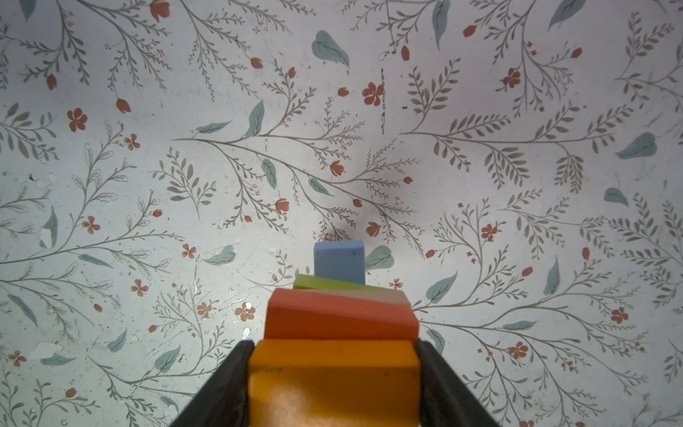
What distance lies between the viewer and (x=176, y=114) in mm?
198

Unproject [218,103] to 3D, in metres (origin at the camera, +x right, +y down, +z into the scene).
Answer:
(-0.097, -0.081, 0.197)

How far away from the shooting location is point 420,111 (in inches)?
7.95

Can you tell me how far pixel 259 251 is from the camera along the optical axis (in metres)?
0.215

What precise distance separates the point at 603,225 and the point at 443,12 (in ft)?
0.682

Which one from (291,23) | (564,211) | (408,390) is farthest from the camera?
(564,211)

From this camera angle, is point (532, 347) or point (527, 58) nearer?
point (527, 58)

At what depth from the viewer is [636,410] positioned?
0.797 ft

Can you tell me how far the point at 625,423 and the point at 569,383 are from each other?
67 mm

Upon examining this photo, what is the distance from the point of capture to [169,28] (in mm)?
189

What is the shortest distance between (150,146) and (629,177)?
38.9 cm

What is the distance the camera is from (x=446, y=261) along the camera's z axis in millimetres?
219

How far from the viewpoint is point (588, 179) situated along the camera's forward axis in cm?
21.2

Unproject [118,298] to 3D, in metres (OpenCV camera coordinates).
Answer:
(-0.194, 0.069, 0.218)

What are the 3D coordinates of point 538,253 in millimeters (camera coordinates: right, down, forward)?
(166, 32, 220)

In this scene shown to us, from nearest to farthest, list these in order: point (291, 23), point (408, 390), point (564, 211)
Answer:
1. point (408, 390)
2. point (291, 23)
3. point (564, 211)

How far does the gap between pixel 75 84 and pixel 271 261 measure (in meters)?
0.200

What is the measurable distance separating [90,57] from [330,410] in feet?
0.913

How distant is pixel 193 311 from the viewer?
0.221m

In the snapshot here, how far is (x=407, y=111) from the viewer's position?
7.94 inches

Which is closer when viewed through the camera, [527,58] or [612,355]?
[527,58]

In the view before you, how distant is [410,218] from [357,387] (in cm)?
14.9

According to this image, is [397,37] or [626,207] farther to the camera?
[626,207]
